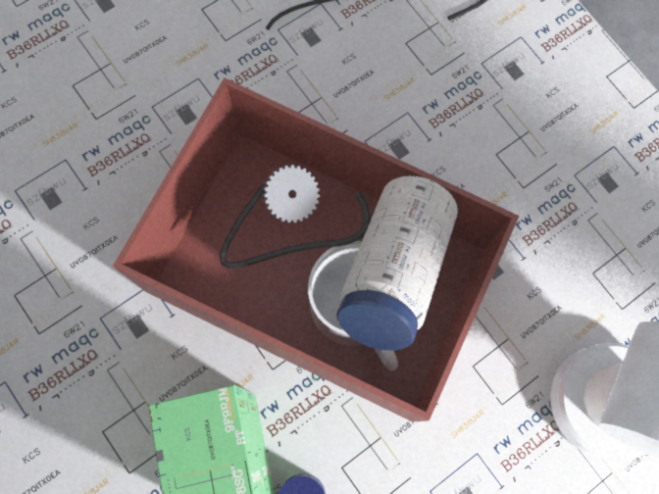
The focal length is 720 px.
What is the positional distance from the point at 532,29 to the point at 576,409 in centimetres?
43.3

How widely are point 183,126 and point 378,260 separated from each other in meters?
0.321

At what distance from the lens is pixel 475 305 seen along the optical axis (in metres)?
0.621

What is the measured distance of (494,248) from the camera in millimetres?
663

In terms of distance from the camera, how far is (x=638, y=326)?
59.2 centimetres

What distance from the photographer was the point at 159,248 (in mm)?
704

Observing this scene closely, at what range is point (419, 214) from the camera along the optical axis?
60.6 centimetres

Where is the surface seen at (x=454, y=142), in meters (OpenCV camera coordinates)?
(0.138, -0.115, 0.787)

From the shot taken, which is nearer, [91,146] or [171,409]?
[171,409]

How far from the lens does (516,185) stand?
0.775 metres

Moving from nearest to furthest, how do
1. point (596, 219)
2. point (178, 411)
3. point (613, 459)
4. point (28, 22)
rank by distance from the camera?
point (178, 411) < point (613, 459) < point (596, 219) < point (28, 22)

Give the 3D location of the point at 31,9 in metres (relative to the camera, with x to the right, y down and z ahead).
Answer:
(-0.331, -0.265, 0.822)

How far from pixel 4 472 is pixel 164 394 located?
0.530 feet

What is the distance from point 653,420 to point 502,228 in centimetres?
22.1

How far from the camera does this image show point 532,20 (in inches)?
32.48

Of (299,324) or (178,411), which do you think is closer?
(178,411)

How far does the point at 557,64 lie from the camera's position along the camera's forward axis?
811 millimetres
